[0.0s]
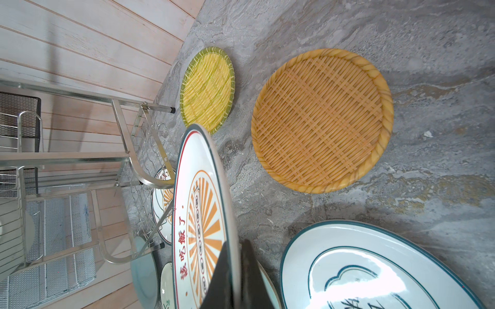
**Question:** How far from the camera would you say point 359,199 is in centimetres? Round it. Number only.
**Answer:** 22

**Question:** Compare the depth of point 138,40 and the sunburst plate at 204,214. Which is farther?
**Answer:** point 138,40

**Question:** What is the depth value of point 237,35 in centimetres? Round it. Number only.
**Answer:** 35

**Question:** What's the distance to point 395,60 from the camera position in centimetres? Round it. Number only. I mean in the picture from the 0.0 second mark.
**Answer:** 20

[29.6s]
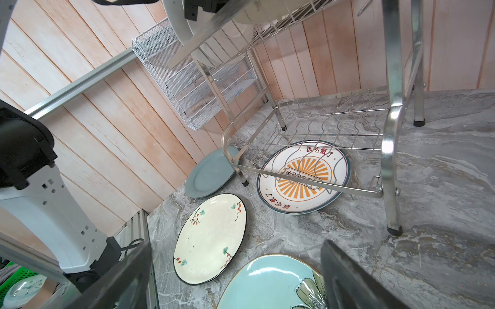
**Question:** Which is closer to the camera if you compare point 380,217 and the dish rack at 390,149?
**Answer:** dish rack at 390,149

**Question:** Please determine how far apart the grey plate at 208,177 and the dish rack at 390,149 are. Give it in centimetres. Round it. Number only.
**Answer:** 51

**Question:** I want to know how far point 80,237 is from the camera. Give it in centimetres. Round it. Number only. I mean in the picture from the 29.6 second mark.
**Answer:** 30

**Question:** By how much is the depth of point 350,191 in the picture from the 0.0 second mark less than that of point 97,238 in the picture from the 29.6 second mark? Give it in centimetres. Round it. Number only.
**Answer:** 11

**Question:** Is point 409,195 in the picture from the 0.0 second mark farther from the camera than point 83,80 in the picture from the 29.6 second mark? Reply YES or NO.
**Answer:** NO

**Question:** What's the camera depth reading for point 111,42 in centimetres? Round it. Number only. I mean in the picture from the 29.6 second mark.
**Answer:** 58

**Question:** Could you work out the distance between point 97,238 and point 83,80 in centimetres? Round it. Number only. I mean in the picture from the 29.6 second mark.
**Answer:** 47

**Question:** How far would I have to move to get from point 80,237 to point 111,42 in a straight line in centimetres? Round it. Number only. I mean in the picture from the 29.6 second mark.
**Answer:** 57

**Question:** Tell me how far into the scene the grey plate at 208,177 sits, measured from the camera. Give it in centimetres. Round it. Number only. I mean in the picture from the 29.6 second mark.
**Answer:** 61

